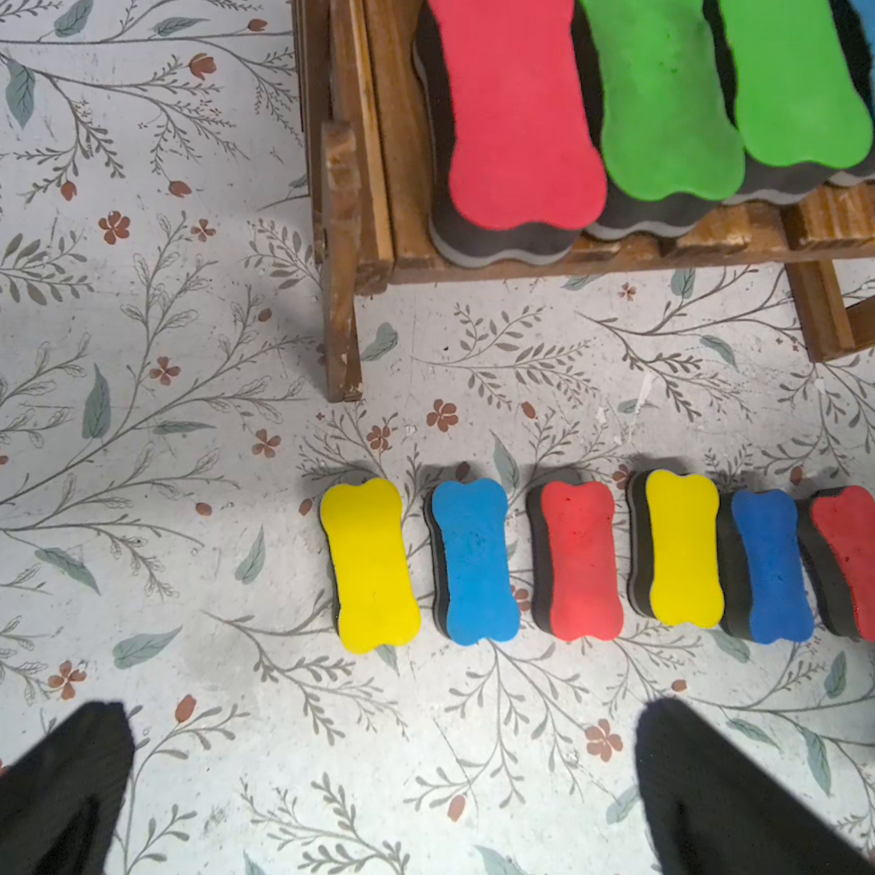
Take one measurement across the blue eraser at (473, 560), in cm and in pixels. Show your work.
Actual size ~ 3.5 cm
Edges: (435, 565), (507, 557)
Size in the image = sqrt((507 - 435)**2 + (565 - 557)**2) = 72 px
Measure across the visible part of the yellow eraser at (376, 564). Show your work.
Actual size ~ 3.3 cm
Edges: (335, 571), (406, 559)
Size in the image = sqrt((406 - 335)**2 + (571 - 559)**2) = 72 px
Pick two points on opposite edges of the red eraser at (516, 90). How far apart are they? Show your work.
Actual size ~ 3.1 cm
Edges: (451, 98), (579, 83)
Size in the image = sqrt((579 - 451)**2 + (98 - 83)**2) = 129 px
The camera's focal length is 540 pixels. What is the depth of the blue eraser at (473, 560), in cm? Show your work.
Distance from the camera = focal length * actual size / size in the image = 540 * 3.5 / 72 = 26.2 cm
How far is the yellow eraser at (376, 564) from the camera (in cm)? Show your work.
Distance from the camera = focal length * actual size / size in the image = 540 * 3.3 / 72 = 24.8 cm
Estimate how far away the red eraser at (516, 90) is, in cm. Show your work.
Distance from the camera = focal length * actual size / size in the image = 540 * 3.1 / 129 = 13.0 cm
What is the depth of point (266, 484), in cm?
27.0
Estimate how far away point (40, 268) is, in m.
0.277
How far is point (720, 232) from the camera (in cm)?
15.2
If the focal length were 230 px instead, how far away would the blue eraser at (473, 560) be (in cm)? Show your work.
Distance from the camera = focal length * actual size / size in the image = 230 * 3.5 / 72 = 11.2 cm
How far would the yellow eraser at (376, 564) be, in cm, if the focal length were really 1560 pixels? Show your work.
Distance from the camera = focal length * actual size / size in the image = 1560 * 3.3 / 72 = 71.5 cm
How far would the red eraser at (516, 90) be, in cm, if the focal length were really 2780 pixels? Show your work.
Distance from the camera = focal length * actual size / size in the image = 2780 * 3.1 / 129 = 66.8 cm
